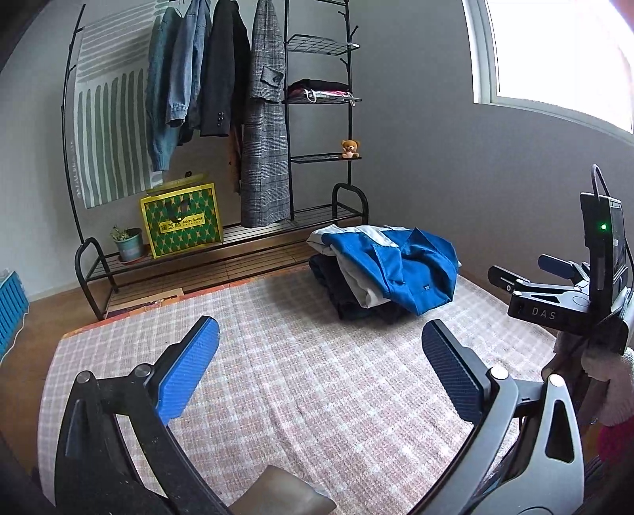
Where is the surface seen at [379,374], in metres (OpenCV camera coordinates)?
(0.100, 0.204, 0.355)

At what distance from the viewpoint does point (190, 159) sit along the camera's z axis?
102.4 cm

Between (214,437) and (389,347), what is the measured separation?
0.332 meters

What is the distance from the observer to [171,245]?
0.898m

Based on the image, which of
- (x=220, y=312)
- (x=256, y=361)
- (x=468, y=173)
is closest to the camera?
(x=256, y=361)

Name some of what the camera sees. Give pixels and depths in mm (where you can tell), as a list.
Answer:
- black clothes rack (321,158): 1121 mm
- blue crate (12,305)
- pink checked rug (301,380): 347 mm
- small potted plant (129,243): 835 mm

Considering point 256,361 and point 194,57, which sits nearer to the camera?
point 256,361

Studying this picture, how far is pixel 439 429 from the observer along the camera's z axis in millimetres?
244

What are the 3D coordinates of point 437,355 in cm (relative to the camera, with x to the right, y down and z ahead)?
(5.0, 4.4, 8.7)

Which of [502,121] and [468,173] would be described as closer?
[502,121]

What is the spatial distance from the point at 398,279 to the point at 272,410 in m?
0.316

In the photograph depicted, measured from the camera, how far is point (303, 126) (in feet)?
4.686

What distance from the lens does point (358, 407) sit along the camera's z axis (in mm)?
300

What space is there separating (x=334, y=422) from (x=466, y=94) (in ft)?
4.315

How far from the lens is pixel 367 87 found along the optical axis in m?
1.393

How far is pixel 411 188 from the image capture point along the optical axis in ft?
4.444

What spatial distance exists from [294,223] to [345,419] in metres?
1.024

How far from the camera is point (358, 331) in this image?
44.9 cm
